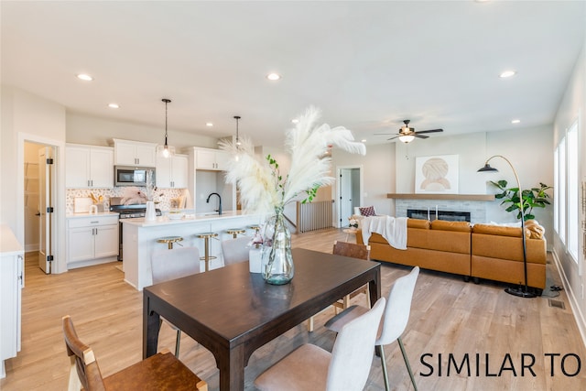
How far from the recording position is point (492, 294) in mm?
3535

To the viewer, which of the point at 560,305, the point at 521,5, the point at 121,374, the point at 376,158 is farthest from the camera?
the point at 376,158

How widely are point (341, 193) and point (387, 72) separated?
6296mm

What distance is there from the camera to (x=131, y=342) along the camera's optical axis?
2432mm

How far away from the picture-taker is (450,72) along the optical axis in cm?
321

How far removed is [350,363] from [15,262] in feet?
7.95

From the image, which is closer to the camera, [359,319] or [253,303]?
[359,319]

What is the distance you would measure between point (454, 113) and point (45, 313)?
6.45 m

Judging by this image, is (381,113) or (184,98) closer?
(184,98)

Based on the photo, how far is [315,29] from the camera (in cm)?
234

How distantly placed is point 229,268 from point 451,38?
275cm

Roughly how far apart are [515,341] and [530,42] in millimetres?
2701

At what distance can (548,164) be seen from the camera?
6039mm

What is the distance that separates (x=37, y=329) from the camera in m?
2.64

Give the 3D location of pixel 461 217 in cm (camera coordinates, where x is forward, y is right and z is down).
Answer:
(700, 425, 55)

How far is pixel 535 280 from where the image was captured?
11.4 ft

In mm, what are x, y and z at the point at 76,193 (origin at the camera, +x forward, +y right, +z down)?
(5133, -3993, -34)

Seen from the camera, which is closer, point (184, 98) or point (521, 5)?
point (521, 5)

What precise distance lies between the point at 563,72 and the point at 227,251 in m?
4.23

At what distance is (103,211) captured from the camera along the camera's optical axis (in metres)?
5.33

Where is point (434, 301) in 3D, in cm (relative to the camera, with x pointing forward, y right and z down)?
(330, 168, 126)

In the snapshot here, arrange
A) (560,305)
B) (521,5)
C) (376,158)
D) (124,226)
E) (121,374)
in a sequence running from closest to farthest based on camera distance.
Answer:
(121,374), (521,5), (560,305), (124,226), (376,158)

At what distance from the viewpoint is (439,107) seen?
15.0 ft
